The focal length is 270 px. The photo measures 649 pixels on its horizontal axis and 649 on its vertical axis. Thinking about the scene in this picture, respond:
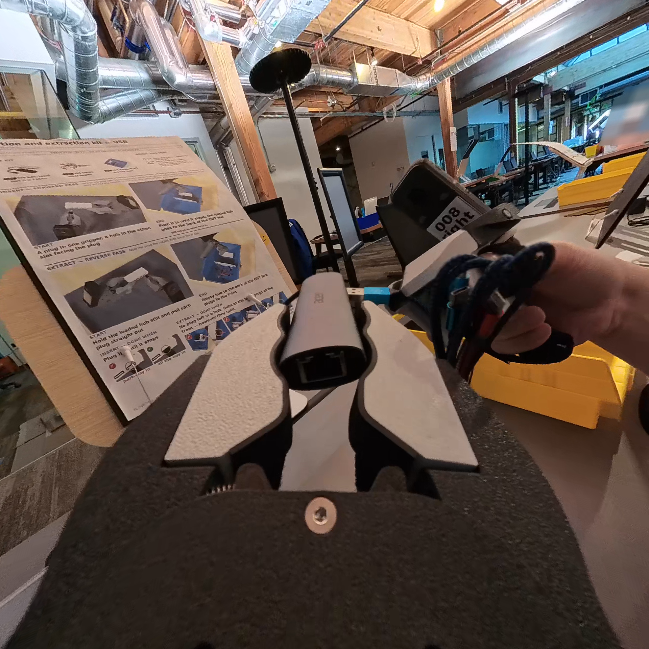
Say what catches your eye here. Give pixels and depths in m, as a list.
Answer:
- yellow bin (547,390): 0.321 m
- instruction poster (116,260): 0.348 m
- grey hub (323,323): 0.103 m

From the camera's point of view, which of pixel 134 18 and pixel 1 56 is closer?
pixel 1 56

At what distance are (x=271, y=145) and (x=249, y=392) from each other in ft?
19.660

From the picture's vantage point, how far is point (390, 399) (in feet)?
0.255

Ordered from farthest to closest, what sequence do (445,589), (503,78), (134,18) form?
(503,78) > (134,18) > (445,589)

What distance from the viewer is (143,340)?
34.2 centimetres

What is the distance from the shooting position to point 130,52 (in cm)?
269.0

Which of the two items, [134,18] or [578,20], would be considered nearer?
[134,18]

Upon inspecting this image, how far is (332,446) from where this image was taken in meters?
0.390

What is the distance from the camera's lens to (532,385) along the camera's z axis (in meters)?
0.332

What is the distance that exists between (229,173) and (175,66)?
203.2 cm

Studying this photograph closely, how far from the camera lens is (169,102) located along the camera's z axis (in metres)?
3.240

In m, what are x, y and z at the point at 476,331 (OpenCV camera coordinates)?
(0.068, 0.003, 0.122)

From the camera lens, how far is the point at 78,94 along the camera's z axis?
2232 mm

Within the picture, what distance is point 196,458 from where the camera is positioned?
62mm

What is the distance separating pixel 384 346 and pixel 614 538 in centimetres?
29.9

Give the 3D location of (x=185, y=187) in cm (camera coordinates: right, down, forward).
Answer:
(-22.3, -21.9, 43.7)

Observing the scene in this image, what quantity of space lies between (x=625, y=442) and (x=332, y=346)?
0.391 m
